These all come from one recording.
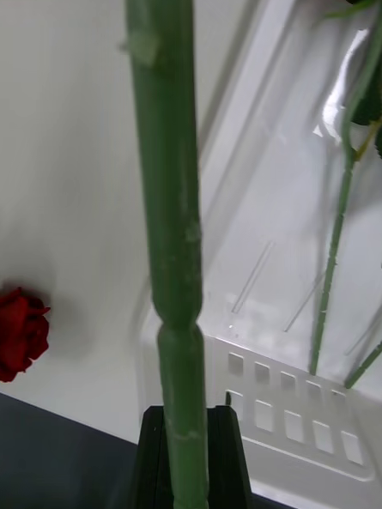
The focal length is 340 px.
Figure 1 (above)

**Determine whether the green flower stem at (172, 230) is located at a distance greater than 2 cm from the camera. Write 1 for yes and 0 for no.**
1

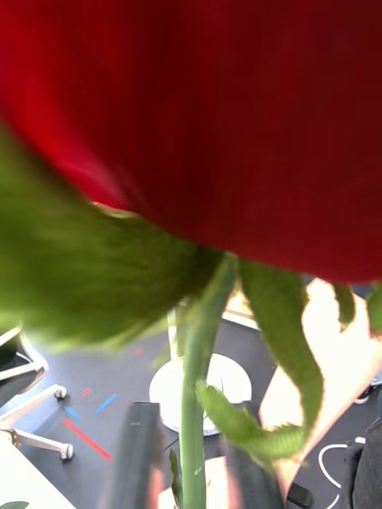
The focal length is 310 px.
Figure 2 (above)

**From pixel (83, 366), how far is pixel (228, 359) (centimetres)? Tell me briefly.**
The Euclidean distance from pixel (83, 366) to pixel (228, 359) measures 90.6 cm.

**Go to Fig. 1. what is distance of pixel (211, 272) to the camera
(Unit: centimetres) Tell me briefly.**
The camera sees pixel (211, 272) at a depth of 28.0 cm.

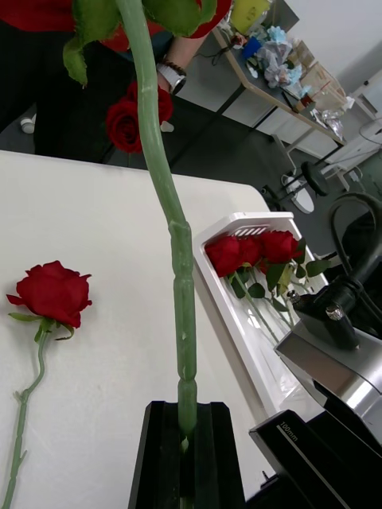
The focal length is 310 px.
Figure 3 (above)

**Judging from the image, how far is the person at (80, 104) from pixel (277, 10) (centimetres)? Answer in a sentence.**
Going straight from the person at (80, 104) to pixel (277, 10) covers 203.1 cm.

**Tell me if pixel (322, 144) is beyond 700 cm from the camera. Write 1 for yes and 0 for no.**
0

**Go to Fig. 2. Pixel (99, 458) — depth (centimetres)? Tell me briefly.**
The camera sees pixel (99, 458) at a depth of 141.0 cm.

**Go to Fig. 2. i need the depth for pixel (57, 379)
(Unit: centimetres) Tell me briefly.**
Pixel (57, 379) is at a depth of 188.1 cm.

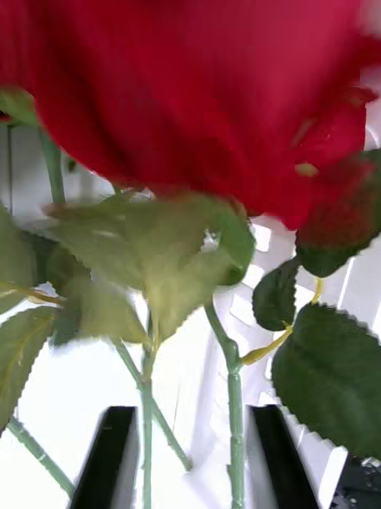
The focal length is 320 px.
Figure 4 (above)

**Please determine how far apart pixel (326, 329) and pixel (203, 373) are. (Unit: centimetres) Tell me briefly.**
The 3D distance between pixel (326, 329) and pixel (203, 373) comes to 16.4 cm.

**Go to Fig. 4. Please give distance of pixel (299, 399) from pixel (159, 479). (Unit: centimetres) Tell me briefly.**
The estimated distance from pixel (159, 479) to pixel (299, 399) is 22.4 cm.

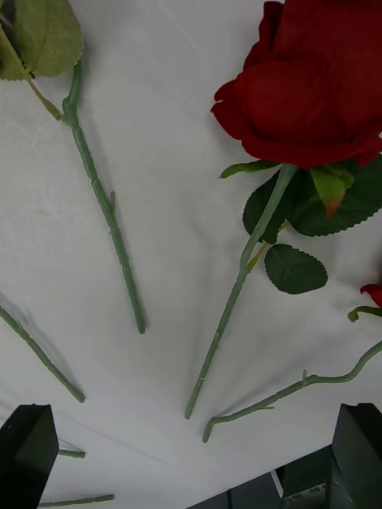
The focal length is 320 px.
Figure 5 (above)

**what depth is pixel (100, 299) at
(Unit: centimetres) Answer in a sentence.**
From the viewpoint of this photo, pixel (100, 299) is 24.8 cm away.

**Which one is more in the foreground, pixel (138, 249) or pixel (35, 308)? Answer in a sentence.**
Comparing pixel (138, 249) with pixel (35, 308), the nearer to the camera is pixel (138, 249).

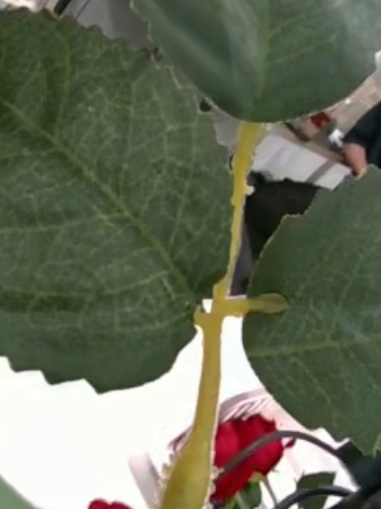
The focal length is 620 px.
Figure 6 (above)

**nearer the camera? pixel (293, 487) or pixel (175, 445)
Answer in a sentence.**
Out of pixel (293, 487) and pixel (175, 445), closest to the camera is pixel (175, 445).

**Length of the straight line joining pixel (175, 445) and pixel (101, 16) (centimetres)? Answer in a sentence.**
Taking depth into account, pixel (175, 445) and pixel (101, 16) are 212.4 cm apart.

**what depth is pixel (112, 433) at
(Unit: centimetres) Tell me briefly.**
The distance between the lens and pixel (112, 433) is 61.9 cm.

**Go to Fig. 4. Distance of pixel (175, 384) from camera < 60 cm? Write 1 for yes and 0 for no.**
1

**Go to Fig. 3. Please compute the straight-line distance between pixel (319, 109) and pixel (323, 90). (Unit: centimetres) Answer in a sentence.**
Measured point to point, pixel (319, 109) and pixel (323, 90) are 23.6 cm apart.

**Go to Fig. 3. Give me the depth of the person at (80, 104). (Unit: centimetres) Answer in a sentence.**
In camera coordinates, the person at (80, 104) has a depth of 63.2 cm.

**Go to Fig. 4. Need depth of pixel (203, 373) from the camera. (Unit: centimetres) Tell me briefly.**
The photo places pixel (203, 373) at a depth of 24.4 cm.

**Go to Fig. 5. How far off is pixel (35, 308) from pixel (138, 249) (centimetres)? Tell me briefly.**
From pixel (138, 249) to pixel (35, 308) it is 10.6 cm.

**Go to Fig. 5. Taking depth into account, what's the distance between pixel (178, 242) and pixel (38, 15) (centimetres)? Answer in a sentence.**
The real-world distance between pixel (178, 242) and pixel (38, 15) is approximately 13.7 cm.

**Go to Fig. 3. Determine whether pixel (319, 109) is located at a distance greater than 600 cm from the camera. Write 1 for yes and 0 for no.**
0

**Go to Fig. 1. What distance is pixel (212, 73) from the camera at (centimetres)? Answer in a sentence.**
Relative to the camera, pixel (212, 73) sits at a depth of 22.4 cm.

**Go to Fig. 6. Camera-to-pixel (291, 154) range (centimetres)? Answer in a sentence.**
Seen from the camera, pixel (291, 154) lies at a depth of 411.1 cm.

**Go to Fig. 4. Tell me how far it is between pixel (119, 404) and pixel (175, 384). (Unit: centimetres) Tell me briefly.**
The distance from pixel (119, 404) to pixel (175, 384) is 4.2 cm.

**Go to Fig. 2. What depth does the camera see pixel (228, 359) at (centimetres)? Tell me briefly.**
The camera sees pixel (228, 359) at a depth of 186.5 cm.

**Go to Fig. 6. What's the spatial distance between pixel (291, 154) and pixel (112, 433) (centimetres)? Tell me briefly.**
From pixel (291, 154) to pixel (112, 433) it is 366.3 cm.

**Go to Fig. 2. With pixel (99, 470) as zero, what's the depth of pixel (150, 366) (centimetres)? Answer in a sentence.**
Taking pixel (99, 470) as the reference, pixel (150, 366) is farther away by 57.2 cm.

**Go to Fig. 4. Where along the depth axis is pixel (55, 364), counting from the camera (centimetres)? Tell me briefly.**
Pixel (55, 364) has a depth from the camera of 18.2 cm.

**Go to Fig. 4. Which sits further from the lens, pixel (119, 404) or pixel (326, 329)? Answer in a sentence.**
Depth comparison of pixel (326, 329) and pixel (119, 404): the farther is pixel (119, 404).

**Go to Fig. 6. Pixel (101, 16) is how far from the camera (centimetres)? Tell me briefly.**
From the lens, pixel (101, 16) is about 239.8 cm away.

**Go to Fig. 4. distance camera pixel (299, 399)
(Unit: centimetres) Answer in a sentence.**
Relative to the camera, pixel (299, 399) sits at a depth of 9.2 cm.

